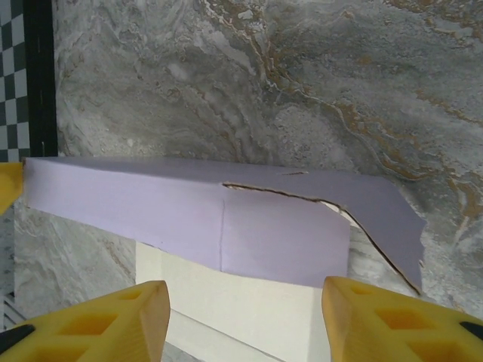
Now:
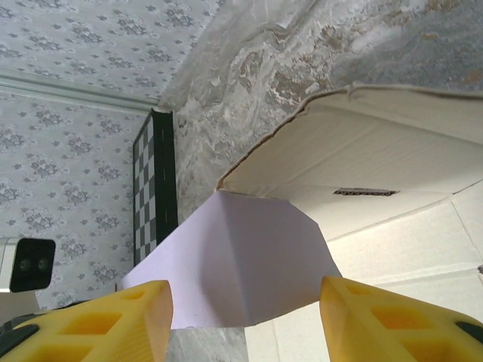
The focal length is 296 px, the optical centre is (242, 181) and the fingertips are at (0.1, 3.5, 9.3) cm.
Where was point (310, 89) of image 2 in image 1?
[243, 14]
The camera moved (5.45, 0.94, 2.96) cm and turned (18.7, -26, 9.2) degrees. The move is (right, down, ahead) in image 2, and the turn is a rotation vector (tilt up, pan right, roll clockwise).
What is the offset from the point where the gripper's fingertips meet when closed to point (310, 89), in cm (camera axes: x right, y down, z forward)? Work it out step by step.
Match in image 1: (243, 14)
Lens distortion: small
Corrected for the turn = (243, 14) rotated by (-18.7, 26, -9.2) degrees = (359, 108)
Parallax in x = 359 − 310 = 49 px
Pixels from centre = 359 − 242 = 117 px
Depth = (focal length × move right − pixels from centre × move ahead) ÷ parallax = (296 × 5.45 − 117 × 2.96) ÷ 49 = (1613.2 − 346.32) ÷ 49 = 1266.88 ÷ 49 = 25.9 cm
Right of the camera = (x − centre x) × depth ÷ focal length = (310 − 242) × 25.9 ÷ 296 = 5.9 cm
Down from the camera = (y − centre y) × depth ÷ focal length = (89 − 181) × 25.9 ÷ 296 = -8.0 cm
Offset = (right, down, depth) − fingertips = (5.9, -8.0, 25.9) − (0.1, 3.5, 9.3) = (5.8, -11.5, 16.6) cm
Between the fingers? no
